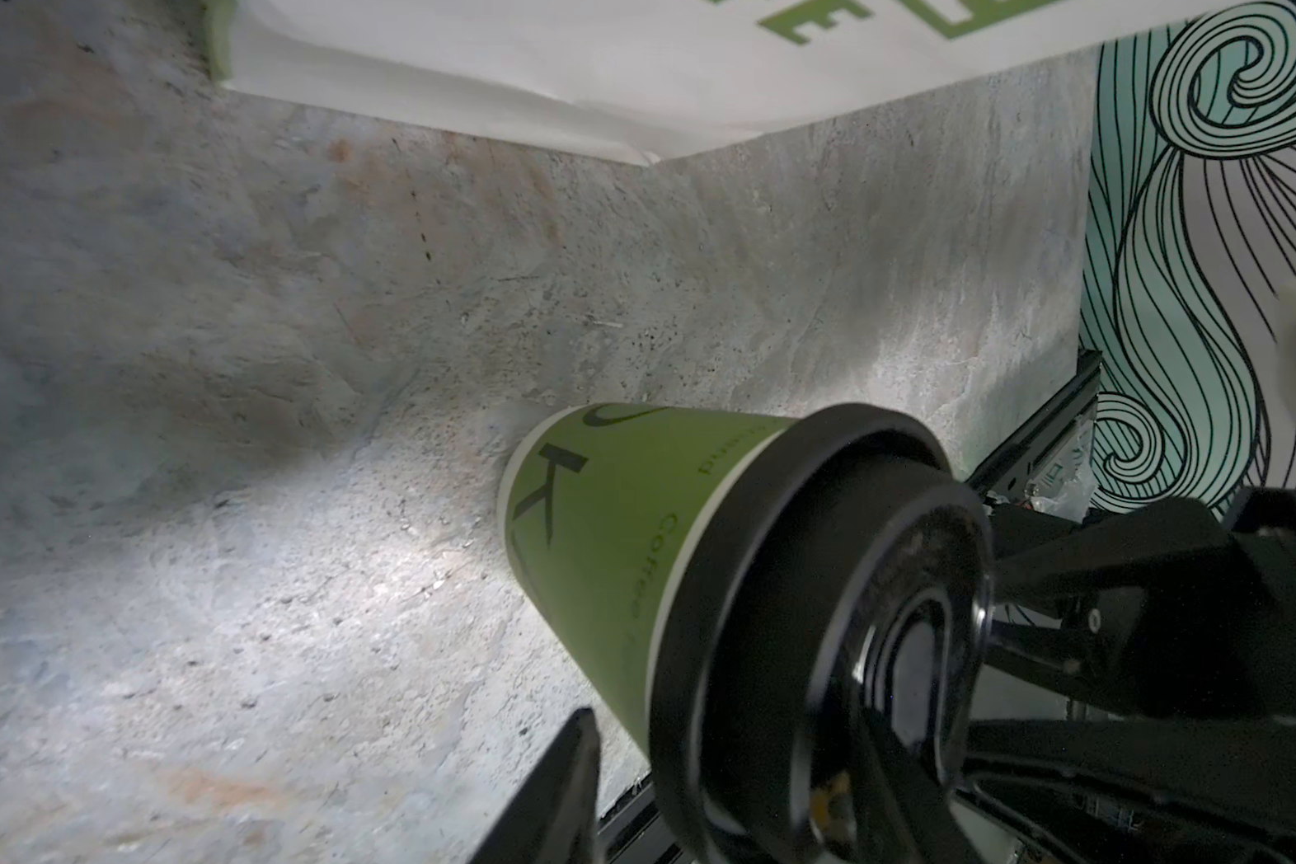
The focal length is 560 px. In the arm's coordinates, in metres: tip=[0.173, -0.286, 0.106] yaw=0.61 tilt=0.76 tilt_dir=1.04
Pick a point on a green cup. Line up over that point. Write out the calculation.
Green cup: pixel (618, 481)
Where the gripper would land: (709, 740)
Error right in the image ≈ 0.007 m (measured in the arm's xy plane; from this camera angle, the point appears left of the landing spot)
Error up in the image ≈ 0.033 m
Image right, in the arm's axes = (cos(yaw), sin(yaw)) = (cos(0.61), sin(0.61)) = (0.820, 0.573)
Image up, in the arm's axes = (-sin(yaw), cos(yaw)) = (-0.573, 0.820)
Move = error right × image right + error up × image up = 0.007 × (0.820, 0.573) + 0.033 × (-0.573, 0.820) = (-0.013, 0.031) m
New position = tip + move = (0.173, -0.286) + (-0.013, 0.031) = (0.160, -0.255) m
Length of the move = √((-0.013)² + 0.031²) = 0.034 m
Lined up already (within 0.02 m)? 0.034 ≥ 0.02, so no
